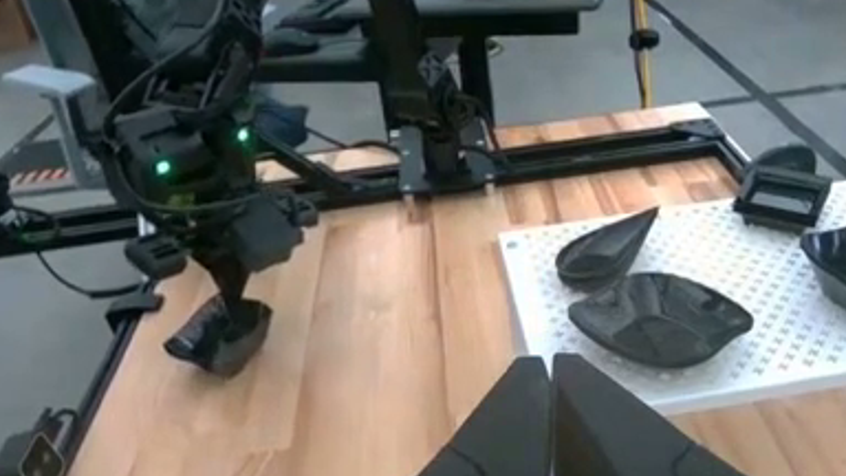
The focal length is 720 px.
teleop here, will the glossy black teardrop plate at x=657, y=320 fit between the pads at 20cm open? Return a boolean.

true

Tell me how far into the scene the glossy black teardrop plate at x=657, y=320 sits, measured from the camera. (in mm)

~444mm

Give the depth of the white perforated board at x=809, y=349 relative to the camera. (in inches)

~17.7in

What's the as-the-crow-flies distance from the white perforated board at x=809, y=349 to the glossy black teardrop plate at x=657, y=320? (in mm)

~100mm

